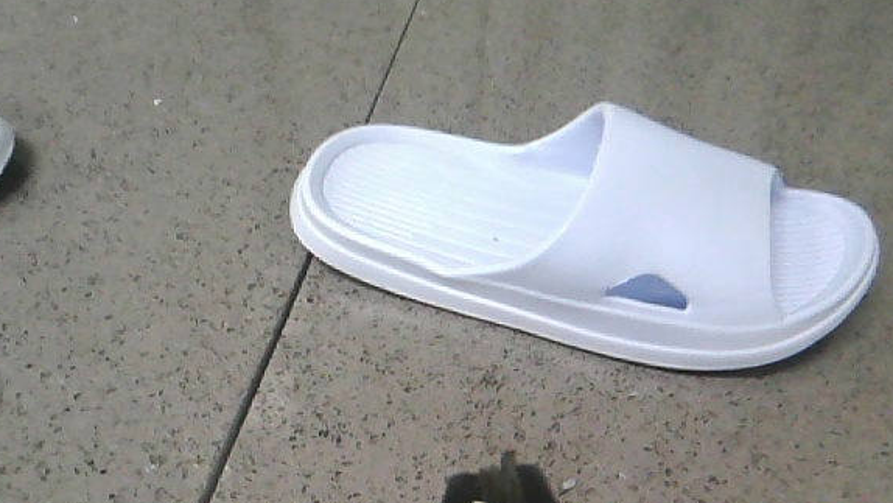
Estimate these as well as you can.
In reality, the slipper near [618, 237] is 9.9 centimetres wide.
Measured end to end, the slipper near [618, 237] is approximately 22.9 centimetres.
